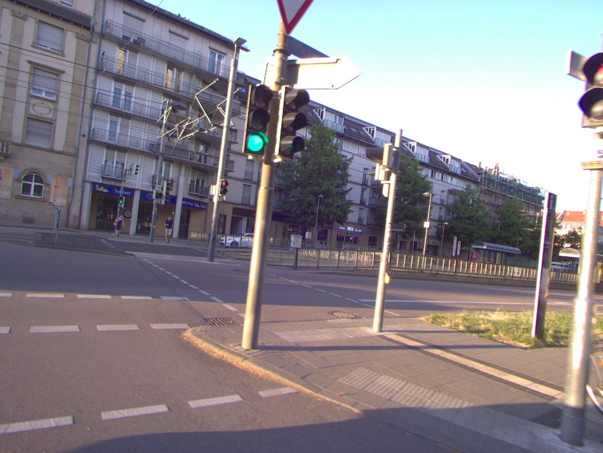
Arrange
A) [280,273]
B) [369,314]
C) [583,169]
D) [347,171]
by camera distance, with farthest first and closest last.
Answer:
[347,171], [280,273], [369,314], [583,169]

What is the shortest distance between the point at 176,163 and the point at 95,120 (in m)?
7.25

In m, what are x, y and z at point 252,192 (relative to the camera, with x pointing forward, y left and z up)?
(43.31, 5.71, 3.81)

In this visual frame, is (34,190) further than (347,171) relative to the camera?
No

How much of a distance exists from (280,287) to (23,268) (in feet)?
20.7

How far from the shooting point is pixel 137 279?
916 cm

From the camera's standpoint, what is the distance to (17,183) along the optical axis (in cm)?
2755

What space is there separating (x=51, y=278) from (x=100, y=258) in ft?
15.7

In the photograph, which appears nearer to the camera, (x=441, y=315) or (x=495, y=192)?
(x=441, y=315)

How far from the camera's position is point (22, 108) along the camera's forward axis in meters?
27.7

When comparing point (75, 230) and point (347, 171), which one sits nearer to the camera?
point (75, 230)

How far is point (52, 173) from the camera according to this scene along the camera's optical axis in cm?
2881

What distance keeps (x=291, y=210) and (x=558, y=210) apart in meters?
34.1

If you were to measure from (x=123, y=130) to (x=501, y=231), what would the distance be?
62.1 meters

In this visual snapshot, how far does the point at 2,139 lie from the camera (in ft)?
88.6

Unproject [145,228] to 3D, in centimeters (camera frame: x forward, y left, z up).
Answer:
(4157, 1740, -19)

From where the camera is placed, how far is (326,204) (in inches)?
1557

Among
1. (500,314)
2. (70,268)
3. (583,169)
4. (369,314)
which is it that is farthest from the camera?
(500,314)

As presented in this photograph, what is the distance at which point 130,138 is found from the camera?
31996 mm

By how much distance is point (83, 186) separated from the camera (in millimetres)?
30045

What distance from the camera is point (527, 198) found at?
255 ft

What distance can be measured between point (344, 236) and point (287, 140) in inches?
1870

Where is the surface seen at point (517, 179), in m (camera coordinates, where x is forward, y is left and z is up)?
(75.22, -43.57, 9.11)
